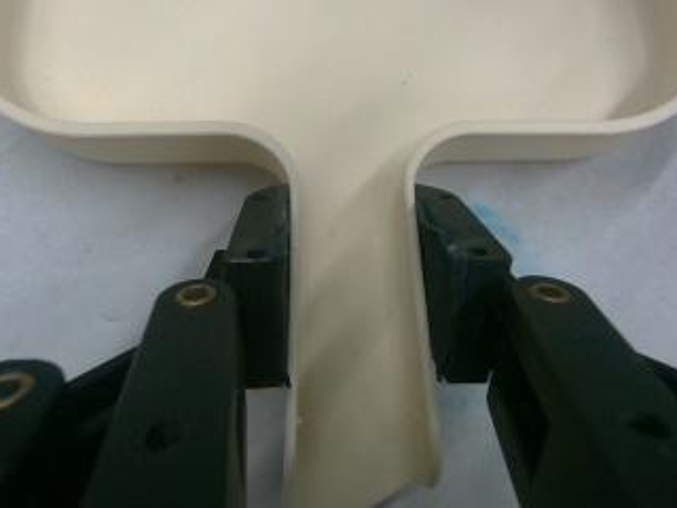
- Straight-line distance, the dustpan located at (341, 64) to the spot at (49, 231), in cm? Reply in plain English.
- Roughly 8.2 cm.
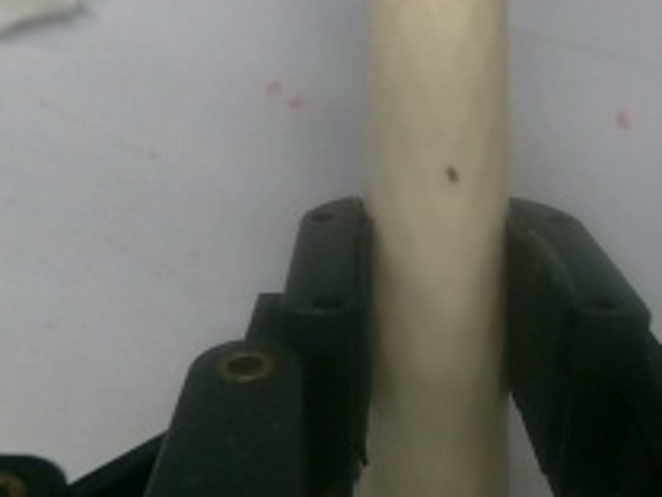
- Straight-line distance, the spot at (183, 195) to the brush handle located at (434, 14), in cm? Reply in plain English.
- Roughly 7.1 cm.
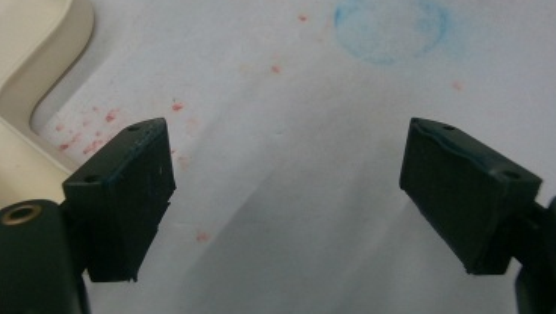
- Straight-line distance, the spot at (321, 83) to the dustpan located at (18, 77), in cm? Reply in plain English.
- Roughly 13.3 cm.
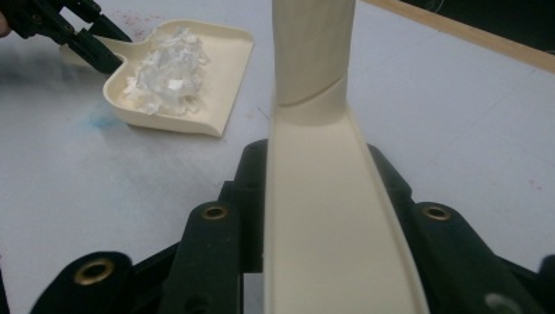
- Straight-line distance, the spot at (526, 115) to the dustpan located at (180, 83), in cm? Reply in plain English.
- Roughly 32.0 cm.
